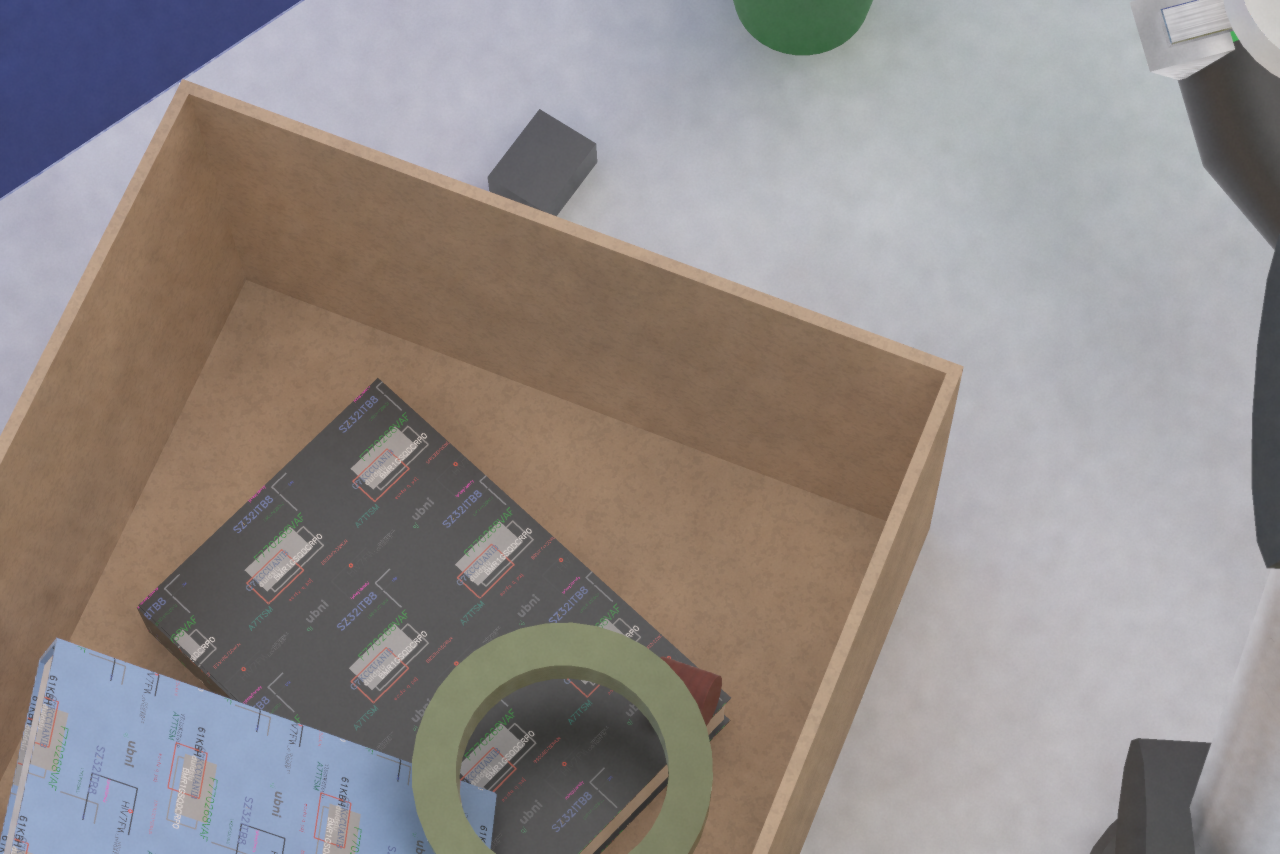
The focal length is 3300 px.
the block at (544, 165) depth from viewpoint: 1.34 metres
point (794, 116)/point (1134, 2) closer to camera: point (1134, 2)
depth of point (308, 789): 1.18 metres
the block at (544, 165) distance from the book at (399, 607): 0.20 metres
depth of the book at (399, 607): 1.26 metres
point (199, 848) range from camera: 1.14 metres
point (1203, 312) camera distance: 1.34 metres
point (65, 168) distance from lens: 1.37 metres
